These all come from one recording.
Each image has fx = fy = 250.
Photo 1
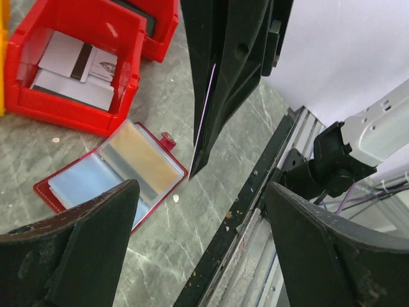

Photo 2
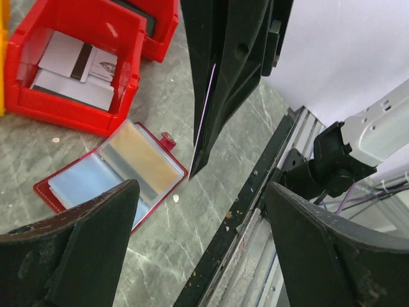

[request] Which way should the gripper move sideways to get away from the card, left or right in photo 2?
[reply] Right.
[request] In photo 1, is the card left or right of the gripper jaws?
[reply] Left.
